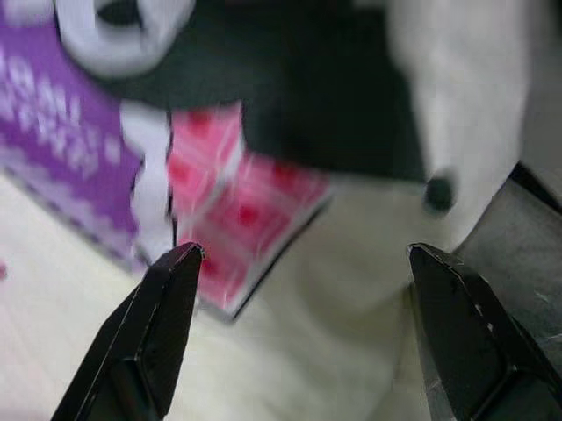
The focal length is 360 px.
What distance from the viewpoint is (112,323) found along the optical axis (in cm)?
7.1

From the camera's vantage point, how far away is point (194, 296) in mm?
107

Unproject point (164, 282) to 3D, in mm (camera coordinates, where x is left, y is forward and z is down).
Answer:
(26, 80, 16)

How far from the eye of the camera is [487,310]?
7.5 centimetres

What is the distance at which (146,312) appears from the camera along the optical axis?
7.3 cm

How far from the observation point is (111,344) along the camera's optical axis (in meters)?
0.07

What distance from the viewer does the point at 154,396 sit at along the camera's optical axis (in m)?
0.07

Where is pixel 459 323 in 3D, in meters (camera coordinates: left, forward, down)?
(-0.040, 0.081, 0.026)

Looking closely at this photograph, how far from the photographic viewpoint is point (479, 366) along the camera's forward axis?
0.07 m

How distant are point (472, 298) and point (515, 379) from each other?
0.67 inches

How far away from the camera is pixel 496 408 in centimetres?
7.0

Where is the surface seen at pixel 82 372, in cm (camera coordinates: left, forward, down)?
(3.6, 6.4, 2.9)

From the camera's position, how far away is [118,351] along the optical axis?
0.07m
